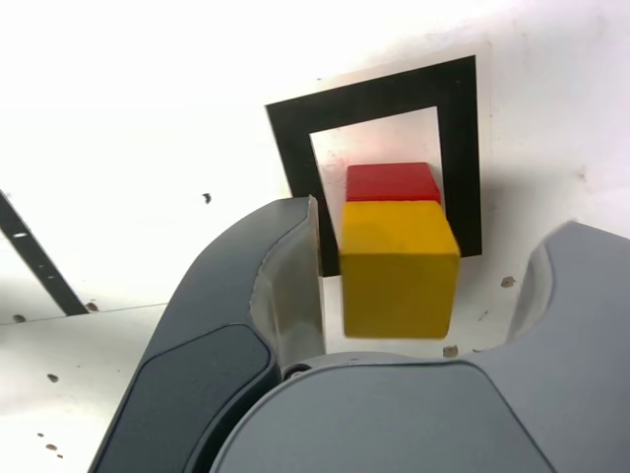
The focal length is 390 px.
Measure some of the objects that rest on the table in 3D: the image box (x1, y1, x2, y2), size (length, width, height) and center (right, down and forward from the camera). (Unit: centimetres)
- red cube: [346, 163, 441, 204]; [3.8, 0.4, 4.3]; [3.4, -2.7, 17.8] cm

